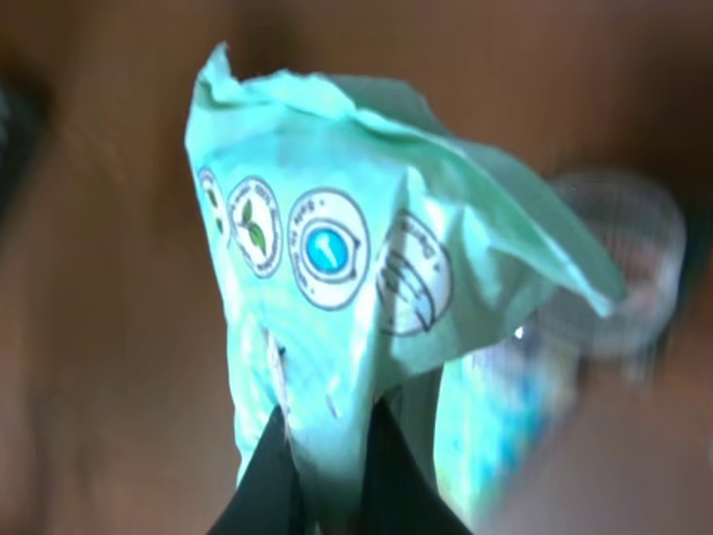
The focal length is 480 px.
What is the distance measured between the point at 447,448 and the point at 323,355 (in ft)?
0.484

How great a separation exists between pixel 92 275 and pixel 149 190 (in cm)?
8.9

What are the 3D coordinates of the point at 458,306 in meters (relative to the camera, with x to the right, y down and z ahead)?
(0.015, 0.006, 0.076)

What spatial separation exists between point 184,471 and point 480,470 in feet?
0.650

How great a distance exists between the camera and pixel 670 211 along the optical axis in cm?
20.0

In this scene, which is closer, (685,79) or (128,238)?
(685,79)

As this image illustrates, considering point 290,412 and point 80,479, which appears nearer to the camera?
point 290,412

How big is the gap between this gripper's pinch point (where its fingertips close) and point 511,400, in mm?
125

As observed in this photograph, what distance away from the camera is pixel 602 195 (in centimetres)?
20.9

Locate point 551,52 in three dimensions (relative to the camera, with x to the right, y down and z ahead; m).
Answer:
(0.092, -0.102, 0.236)

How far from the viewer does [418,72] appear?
267mm

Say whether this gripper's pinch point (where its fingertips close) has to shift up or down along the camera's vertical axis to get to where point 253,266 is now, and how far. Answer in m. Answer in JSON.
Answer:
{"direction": "up", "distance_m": 0.035}

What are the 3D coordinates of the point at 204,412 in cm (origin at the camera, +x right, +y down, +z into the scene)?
(-9.8, 9.3, 30.3)

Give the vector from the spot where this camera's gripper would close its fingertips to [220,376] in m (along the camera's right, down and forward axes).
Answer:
(-0.078, 0.035, 0.206)

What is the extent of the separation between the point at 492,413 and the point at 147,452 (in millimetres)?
244

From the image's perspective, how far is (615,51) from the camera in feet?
0.730

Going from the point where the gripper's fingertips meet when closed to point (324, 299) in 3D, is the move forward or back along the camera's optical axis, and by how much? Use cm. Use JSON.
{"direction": "back", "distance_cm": 1.9}

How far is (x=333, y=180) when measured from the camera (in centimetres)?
7.4

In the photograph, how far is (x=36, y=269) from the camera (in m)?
0.422

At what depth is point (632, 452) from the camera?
0.198 meters

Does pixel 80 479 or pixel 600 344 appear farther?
pixel 80 479

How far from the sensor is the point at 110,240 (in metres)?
0.375

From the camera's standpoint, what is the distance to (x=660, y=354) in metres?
0.199

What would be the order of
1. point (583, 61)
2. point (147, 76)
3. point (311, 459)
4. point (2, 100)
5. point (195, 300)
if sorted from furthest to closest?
1. point (2, 100)
2. point (147, 76)
3. point (195, 300)
4. point (583, 61)
5. point (311, 459)

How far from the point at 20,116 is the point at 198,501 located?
39.8cm

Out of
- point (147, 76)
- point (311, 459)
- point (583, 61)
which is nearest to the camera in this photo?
point (311, 459)

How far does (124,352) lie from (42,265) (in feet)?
0.491
